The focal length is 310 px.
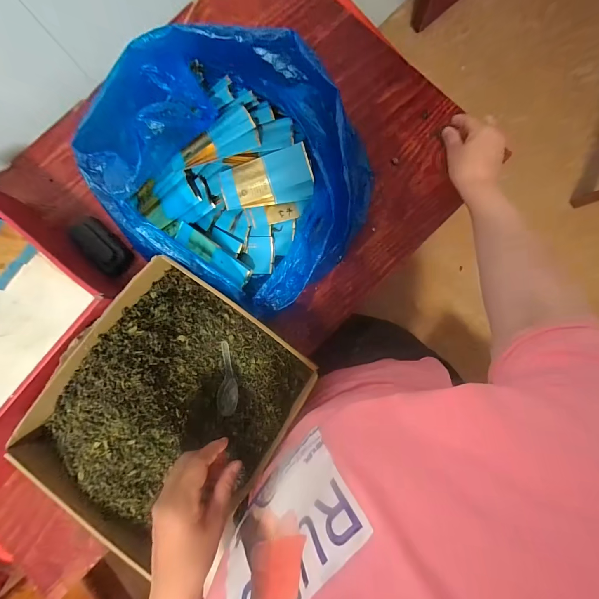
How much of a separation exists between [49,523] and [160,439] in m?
0.268

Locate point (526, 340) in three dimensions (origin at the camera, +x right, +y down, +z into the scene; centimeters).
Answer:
(19.7, 3.6, 26.8)

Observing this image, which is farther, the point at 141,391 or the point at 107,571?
the point at 107,571

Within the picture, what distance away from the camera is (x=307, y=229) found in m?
0.389

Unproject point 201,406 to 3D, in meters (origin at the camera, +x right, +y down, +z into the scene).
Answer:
(-0.138, 0.151, 0.437)

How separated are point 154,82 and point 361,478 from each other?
52.2 centimetres

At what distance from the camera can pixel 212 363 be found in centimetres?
44.7

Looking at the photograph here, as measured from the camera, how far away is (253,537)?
0.257 meters

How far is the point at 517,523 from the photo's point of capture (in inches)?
6.02

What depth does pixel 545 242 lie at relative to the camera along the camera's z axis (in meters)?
1.126

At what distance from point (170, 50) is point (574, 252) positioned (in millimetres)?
1290

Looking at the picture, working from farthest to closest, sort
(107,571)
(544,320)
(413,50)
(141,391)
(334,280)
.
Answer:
(413,50) > (107,571) > (334,280) > (141,391) > (544,320)

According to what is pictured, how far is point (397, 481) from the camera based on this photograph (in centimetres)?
20.6

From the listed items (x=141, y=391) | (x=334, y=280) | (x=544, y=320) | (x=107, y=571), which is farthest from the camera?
(x=107, y=571)

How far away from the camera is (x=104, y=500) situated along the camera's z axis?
15.53 inches

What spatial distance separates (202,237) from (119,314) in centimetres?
15.9

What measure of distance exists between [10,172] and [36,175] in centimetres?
3.3

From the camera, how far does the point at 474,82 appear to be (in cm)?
112.0

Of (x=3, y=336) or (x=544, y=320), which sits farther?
(x=3, y=336)

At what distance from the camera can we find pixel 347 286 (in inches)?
19.23

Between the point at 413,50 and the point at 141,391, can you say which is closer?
the point at 141,391

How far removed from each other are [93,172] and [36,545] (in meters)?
0.548

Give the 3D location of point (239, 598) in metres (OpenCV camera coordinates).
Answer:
(-0.045, 0.223, 0.230)
